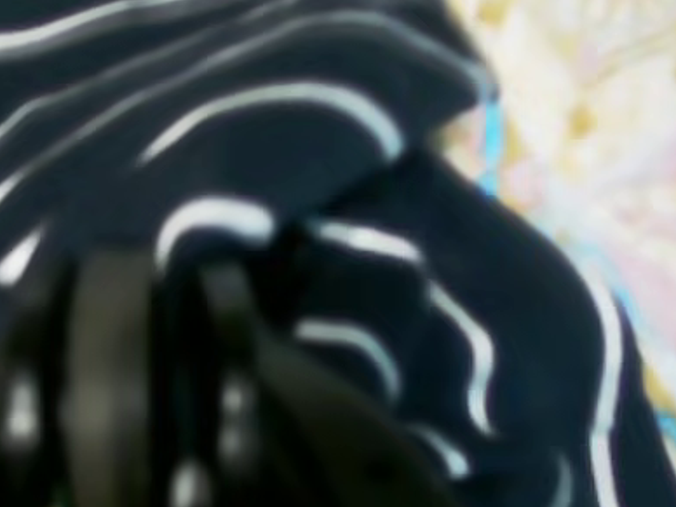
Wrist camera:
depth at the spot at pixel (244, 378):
3.9 inches
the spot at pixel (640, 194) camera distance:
9.5 inches
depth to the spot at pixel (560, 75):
9.5 inches
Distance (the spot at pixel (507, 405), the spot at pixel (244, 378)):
3.7 inches
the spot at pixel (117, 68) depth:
7.1 inches
